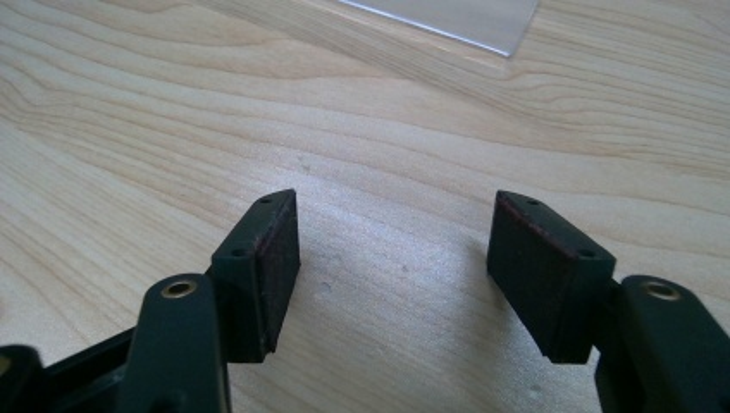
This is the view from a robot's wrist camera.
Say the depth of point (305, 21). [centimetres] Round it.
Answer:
Along the camera's viewing axis, point (305, 21) is 16 centimetres out.
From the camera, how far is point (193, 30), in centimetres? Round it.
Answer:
Looking through the camera, point (193, 30) is about 16 centimetres away.
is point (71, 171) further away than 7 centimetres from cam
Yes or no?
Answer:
yes
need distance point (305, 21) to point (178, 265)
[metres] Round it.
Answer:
The actual distance between point (305, 21) and point (178, 265) is close to 0.12 metres.
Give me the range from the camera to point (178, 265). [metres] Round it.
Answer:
The distance from the camera to point (178, 265) is 0.11 metres.
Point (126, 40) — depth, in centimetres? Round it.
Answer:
From where the picture was taken, point (126, 40) is about 16 centimetres away.
